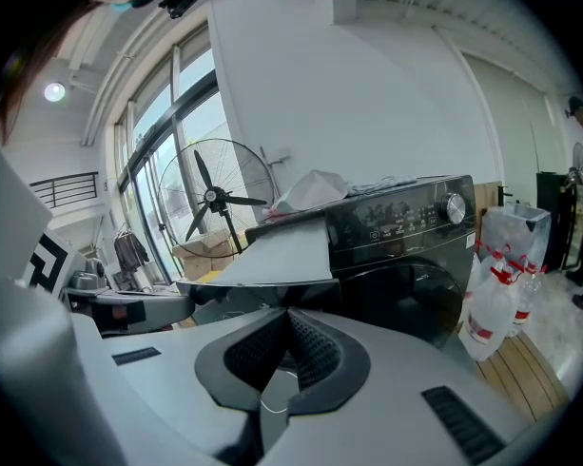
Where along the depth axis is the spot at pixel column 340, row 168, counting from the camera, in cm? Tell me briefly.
The spot at pixel column 340, row 168 sits 88.6 centimeters from the camera.
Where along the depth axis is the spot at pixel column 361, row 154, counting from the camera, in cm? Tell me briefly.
The spot at pixel column 361, row 154 sits 82.7 centimeters from the camera.
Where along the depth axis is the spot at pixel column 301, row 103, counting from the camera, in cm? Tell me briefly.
The spot at pixel column 301, row 103 sits 80.7 centimeters from the camera.
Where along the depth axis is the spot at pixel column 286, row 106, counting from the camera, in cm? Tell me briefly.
The spot at pixel column 286, row 106 sits 82.9 centimeters from the camera.
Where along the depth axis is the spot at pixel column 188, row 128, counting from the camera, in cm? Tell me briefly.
The spot at pixel column 188, row 128 sits 134.2 centimeters from the camera.
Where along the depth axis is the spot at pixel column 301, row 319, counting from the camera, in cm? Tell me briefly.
The spot at pixel column 301, row 319 sits 8.5 centimeters from the camera.
